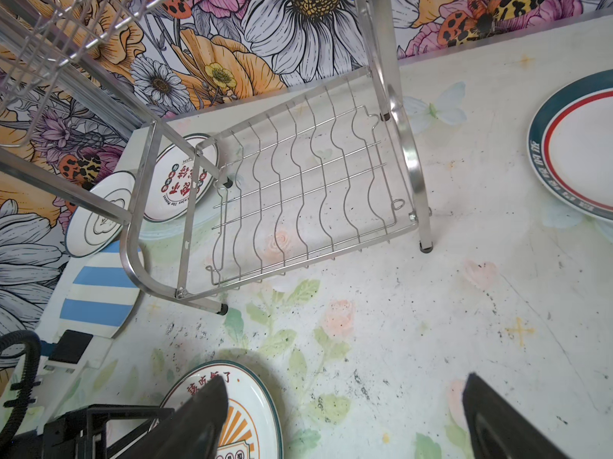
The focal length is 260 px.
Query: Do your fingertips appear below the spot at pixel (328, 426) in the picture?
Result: no
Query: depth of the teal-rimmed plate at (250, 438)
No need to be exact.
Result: 31cm
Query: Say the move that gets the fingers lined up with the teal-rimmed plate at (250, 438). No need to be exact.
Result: left 12cm / down 25cm
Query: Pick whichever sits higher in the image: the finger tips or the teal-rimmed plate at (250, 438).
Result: the finger tips
